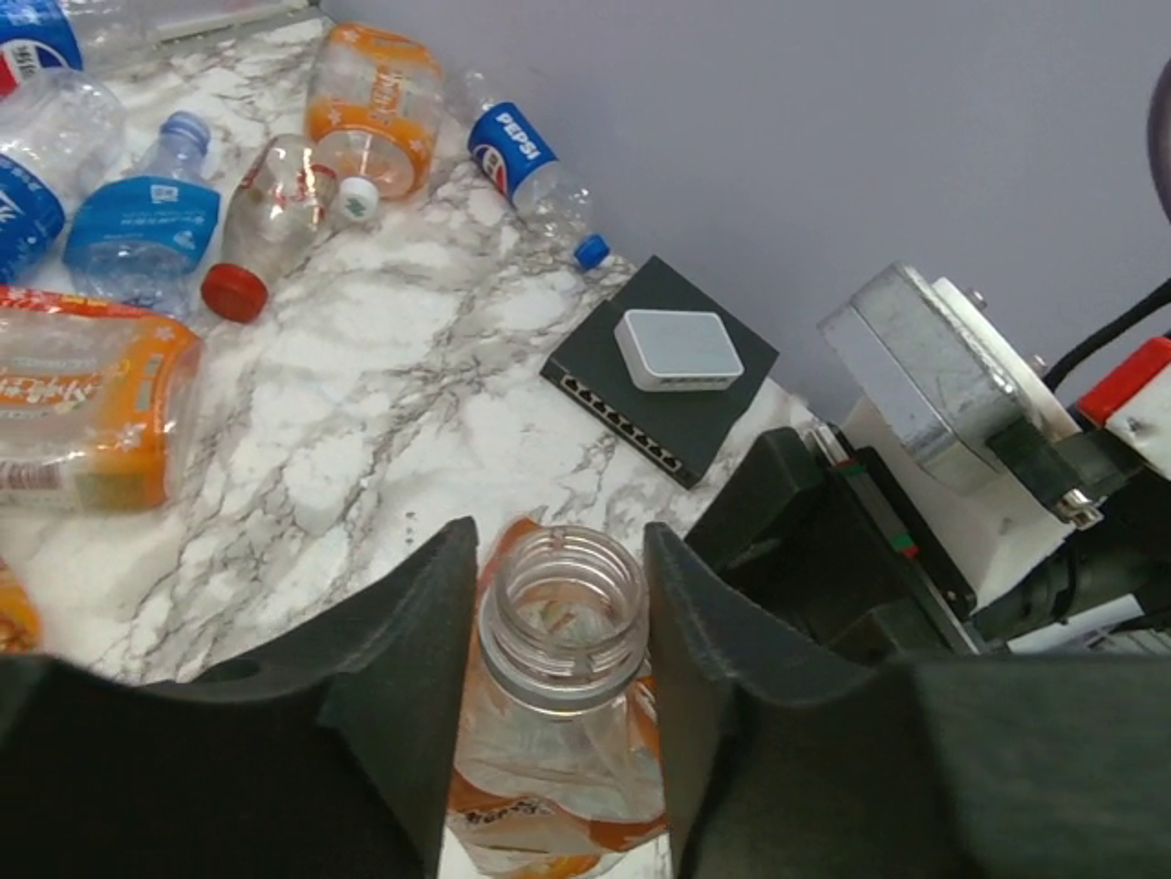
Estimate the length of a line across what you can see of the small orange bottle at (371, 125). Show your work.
Real span ≈ 10.0 cm
Edge pixels: (308, 111), (434, 140)
Span in the image = √((434 - 308)² + (140 - 111)²) = 129 px
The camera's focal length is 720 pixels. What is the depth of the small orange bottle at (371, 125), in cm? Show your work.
Distance from the camera = focal length · real span / span in the image = 720 · 10.0 / 129 = 55.8 cm
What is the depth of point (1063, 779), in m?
0.030
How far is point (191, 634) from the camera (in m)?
0.389
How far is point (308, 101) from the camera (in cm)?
57.2
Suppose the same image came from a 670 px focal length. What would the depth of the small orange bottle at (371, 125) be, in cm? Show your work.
Distance from the camera = focal length · real span / span in the image = 670 · 10.0 / 129 = 51.9 cm
